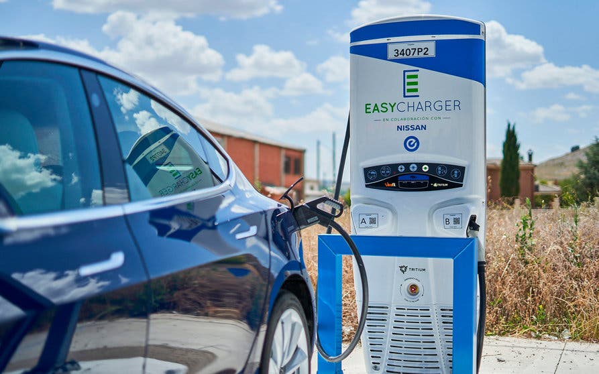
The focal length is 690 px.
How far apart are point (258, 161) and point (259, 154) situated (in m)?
0.42

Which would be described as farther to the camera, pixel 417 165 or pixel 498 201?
pixel 498 201

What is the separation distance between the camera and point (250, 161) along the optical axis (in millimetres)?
36125

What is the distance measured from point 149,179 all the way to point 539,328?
192 inches

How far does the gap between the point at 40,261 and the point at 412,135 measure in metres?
3.28

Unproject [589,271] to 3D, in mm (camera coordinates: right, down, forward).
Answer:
(2794, 818, 6625)

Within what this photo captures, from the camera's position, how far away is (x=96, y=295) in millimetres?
1778

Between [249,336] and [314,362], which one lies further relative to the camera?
[314,362]

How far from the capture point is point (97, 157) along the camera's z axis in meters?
2.07

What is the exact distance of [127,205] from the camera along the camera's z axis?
6.73 feet

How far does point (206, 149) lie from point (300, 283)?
86 centimetres

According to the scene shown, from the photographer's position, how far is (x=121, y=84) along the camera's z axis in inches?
91.1

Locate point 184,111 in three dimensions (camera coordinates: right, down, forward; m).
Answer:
(-0.46, -0.30, 2.77)

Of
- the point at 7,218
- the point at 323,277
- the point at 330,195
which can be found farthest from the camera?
the point at 330,195

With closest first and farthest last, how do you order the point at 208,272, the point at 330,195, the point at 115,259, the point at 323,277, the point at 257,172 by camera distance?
the point at 115,259
the point at 208,272
the point at 323,277
the point at 330,195
the point at 257,172

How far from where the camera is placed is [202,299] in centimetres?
230

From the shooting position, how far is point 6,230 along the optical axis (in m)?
1.55

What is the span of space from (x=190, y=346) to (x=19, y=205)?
708 millimetres

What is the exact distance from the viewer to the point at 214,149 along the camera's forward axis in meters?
2.99

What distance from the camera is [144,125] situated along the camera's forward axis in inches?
106

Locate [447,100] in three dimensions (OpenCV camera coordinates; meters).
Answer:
(0.98, -0.57, 4.53)

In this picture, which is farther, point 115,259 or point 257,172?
point 257,172

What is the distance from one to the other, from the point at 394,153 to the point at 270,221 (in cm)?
177
